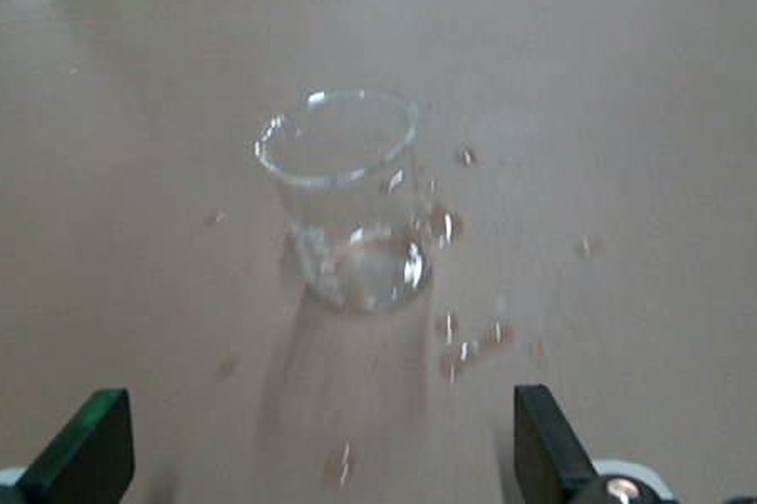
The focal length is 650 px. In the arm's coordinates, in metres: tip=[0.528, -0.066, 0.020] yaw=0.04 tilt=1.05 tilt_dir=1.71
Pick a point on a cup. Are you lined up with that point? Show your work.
Cup: pixel (336, 153)
Going straight down, the gripper lands at: (350, 460)
Offset right in the image ≈ -0.006 m
Offset up in the image ≈ 0.144 m
Image right, in the arm's axes = (cos(yaw), sin(yaw)) = (cos(0.04), sin(0.04)) = (0.999, 0.040)
Image up, in the arm's axes = (-sin(yaw), cos(yaw)) = (-0.040, 0.999)
Move = offset right · image right + offset up · image up = -0.006 · (0.999, 0.040) + 0.144 · (-0.040, 0.999) = (-0.012, 0.144) m
New position = tip + move = (0.528, -0.066) + (-0.012, 0.144) = (0.516, 0.078) m
Length of the move = √((-0.012)² + 0.144²) = 0.144 m
Lined up (within 0.02 m)? 0.144 ≥ 0.02, so no
